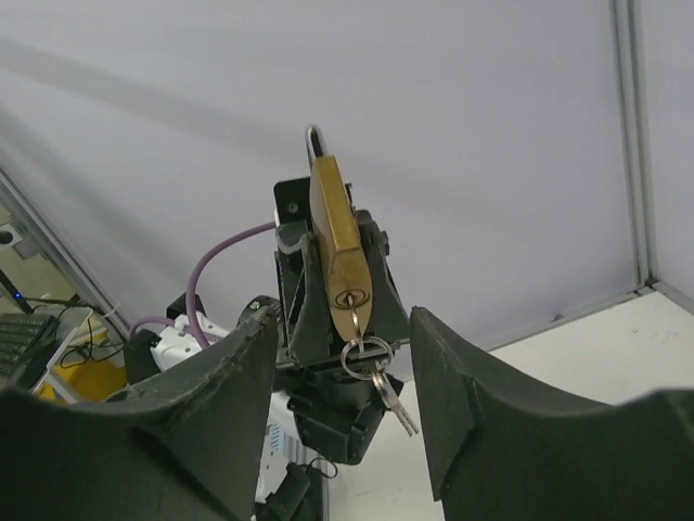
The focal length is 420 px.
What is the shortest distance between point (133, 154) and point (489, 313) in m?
0.741

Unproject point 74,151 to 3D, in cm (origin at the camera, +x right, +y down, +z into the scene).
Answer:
(-45.1, -18.4, 68.7)

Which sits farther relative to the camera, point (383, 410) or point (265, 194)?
point (265, 194)

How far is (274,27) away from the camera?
2.051ft

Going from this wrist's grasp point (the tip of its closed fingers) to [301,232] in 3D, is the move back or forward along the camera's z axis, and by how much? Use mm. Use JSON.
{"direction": "forward", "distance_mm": 128}

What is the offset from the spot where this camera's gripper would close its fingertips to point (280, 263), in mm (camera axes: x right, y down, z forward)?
(-41, -18, 116)

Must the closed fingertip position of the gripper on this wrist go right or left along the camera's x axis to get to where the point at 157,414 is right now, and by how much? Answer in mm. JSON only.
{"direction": "left", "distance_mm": 24}

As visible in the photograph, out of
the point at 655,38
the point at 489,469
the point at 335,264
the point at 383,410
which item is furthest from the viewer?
the point at 655,38

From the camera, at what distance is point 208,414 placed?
0.072 m

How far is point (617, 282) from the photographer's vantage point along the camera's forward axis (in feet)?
2.893

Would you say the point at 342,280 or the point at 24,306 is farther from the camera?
the point at 24,306

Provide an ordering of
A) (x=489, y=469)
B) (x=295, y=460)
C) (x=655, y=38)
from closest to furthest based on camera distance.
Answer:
(x=489, y=469)
(x=655, y=38)
(x=295, y=460)

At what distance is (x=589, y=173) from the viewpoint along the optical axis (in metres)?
0.767

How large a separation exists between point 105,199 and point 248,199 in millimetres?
247

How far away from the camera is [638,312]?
784 mm

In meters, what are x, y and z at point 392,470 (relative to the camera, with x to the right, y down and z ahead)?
(0.072, 0.346, 0.702)

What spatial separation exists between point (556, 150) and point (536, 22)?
21.3 cm

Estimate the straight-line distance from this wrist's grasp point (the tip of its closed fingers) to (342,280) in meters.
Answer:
0.012

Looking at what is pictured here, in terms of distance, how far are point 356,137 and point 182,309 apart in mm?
409

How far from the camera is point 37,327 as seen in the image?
804 millimetres

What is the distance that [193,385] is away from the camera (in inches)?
3.06

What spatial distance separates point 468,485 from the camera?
75mm

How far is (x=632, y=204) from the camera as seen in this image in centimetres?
79.3

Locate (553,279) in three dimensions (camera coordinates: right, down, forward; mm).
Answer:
(422, 33, 866)

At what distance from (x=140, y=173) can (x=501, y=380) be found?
29.77 inches

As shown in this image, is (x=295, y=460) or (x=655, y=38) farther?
(x=295, y=460)

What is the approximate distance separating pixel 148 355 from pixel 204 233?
1.208 ft
